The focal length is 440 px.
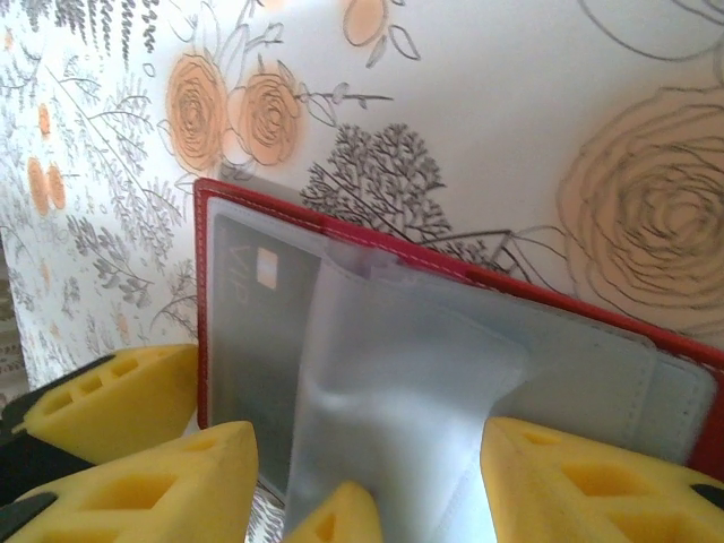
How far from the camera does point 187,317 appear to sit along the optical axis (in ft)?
0.615

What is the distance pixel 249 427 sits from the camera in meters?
0.087

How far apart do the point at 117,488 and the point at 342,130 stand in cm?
8.8

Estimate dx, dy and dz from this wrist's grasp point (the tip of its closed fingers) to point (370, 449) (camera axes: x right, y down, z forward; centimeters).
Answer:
(0.0, 1.0, 2.0)

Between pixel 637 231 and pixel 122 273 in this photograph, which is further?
pixel 122 273

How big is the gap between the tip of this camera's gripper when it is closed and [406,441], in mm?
17

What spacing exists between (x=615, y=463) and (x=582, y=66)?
0.066 m

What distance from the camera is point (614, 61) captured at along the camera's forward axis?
2.80 inches

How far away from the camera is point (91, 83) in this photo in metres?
0.208

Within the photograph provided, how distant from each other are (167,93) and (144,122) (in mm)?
25

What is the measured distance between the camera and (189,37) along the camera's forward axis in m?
0.148

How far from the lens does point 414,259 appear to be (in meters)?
0.102

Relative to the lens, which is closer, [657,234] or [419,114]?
[657,234]

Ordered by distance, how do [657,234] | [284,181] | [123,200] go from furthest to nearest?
[123,200], [284,181], [657,234]

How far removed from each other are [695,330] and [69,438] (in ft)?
0.597

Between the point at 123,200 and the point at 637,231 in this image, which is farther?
the point at 123,200

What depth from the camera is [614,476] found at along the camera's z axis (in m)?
0.071

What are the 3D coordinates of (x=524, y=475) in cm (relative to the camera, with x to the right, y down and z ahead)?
(2.6, 3.4, 7.2)

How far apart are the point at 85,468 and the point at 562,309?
0.552 ft

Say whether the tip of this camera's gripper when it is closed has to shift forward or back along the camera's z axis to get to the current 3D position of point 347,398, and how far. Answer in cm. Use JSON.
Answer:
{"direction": "forward", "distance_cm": 1.9}

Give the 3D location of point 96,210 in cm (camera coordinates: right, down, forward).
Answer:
(-14.3, -3.2, 23.3)

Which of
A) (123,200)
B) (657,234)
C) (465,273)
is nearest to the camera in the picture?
(657,234)

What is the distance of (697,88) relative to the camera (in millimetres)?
65

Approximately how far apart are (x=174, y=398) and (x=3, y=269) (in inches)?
17.01

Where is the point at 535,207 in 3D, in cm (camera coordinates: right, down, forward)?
(3.2, -1.2, 8.4)

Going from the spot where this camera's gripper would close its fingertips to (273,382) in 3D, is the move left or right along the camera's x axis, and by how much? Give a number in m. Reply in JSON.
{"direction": "left", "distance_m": 0.031}

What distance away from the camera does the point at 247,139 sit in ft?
0.452
